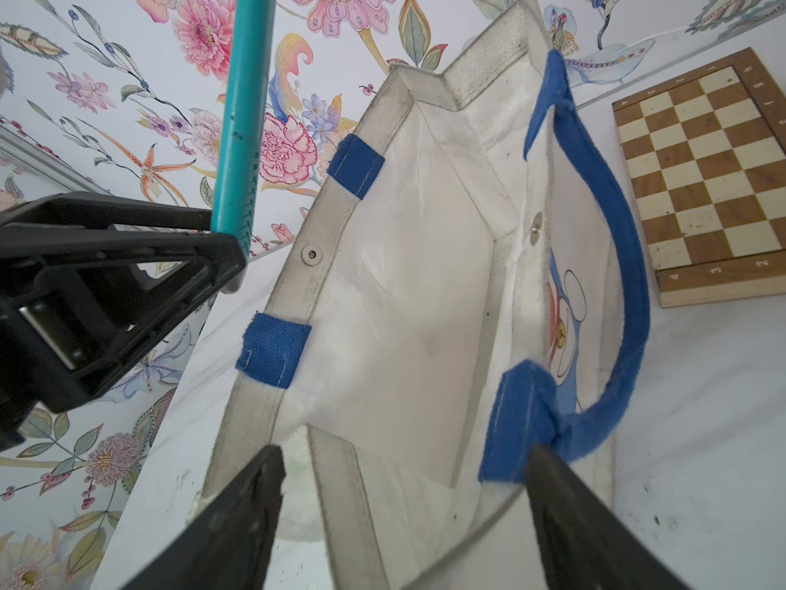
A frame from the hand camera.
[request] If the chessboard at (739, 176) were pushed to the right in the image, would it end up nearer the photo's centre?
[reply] no
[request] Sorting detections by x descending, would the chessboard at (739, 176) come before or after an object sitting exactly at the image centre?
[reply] before
